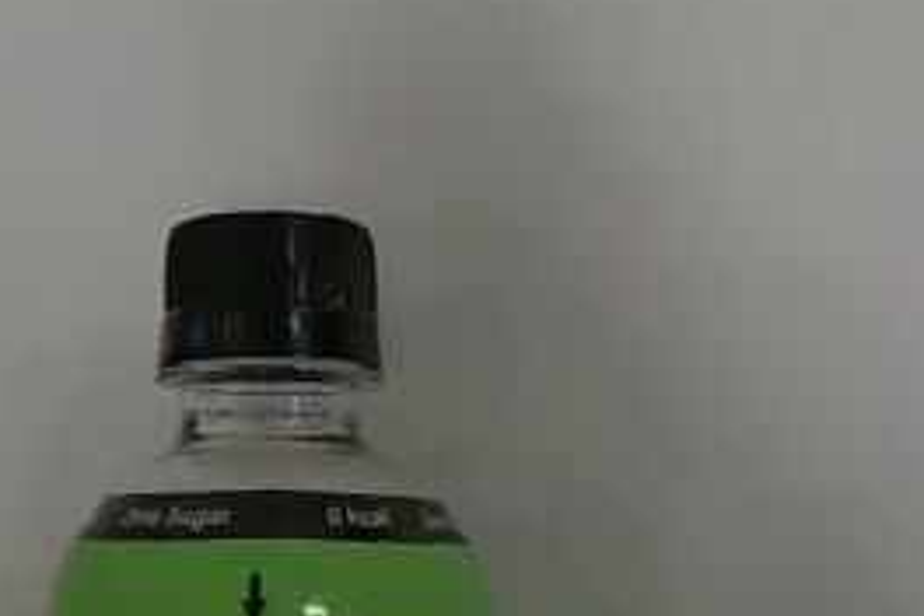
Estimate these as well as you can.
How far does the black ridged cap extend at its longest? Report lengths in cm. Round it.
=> 3
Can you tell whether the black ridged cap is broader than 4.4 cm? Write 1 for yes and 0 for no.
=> 0
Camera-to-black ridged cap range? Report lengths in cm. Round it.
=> 19
